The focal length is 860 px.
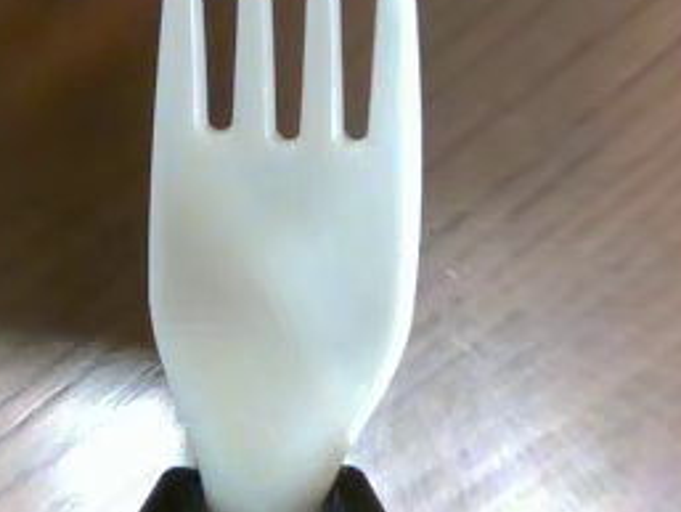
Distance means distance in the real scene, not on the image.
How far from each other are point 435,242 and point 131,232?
39 mm

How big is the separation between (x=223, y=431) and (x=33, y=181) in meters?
0.038

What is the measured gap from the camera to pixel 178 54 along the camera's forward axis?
3.69 inches

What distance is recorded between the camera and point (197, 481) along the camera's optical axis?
0.306 ft

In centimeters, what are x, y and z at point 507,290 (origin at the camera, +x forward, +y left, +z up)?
(11.7, -2.2, -0.4)

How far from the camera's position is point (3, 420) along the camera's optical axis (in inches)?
4.34

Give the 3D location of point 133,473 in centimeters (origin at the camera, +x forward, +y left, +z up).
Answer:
(11.6, 2.8, -3.0)

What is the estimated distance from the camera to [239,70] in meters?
0.095

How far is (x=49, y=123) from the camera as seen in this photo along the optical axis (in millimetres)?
99

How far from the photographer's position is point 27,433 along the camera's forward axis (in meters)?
0.111

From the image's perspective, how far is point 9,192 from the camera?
3.97 inches

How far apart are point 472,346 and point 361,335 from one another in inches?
1.18

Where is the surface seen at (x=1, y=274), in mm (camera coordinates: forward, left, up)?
(104, 42, -2)

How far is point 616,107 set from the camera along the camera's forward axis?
0.363 ft

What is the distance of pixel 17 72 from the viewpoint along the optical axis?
0.096 m

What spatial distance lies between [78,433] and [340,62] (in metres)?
0.059

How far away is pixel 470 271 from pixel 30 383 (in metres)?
0.059
